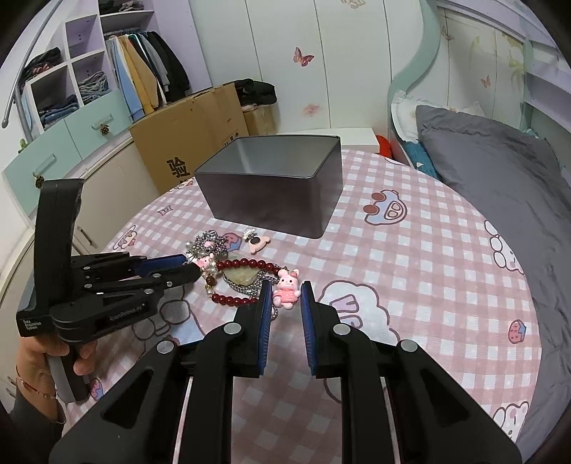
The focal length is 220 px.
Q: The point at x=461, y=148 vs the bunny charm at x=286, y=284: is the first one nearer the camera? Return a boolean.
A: false
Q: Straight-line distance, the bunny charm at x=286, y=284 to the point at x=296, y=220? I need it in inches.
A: 3.6 in
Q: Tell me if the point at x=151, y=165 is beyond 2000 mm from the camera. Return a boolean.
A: false
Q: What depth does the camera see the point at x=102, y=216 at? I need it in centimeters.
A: 70.6 cm
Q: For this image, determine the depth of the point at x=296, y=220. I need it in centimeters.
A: 20.5 cm
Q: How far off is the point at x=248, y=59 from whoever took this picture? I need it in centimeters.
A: 102.9 cm
